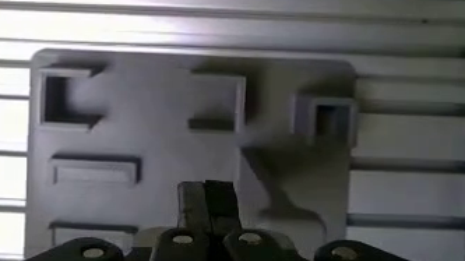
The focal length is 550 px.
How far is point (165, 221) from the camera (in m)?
0.370
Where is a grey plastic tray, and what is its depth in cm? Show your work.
Position in the image: (127, 126)
Edge pixels: (28, 152), (348, 163)
Span in pixels = √((348 − 28)² + (163 − 152)²) = 320 px
Physical span ≈ 21.5 cm
Distance = focal length × physical span / span in pixels = 550 × 21.5 / 320 = 37.0 cm
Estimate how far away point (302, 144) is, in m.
0.370
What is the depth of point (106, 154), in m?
0.370
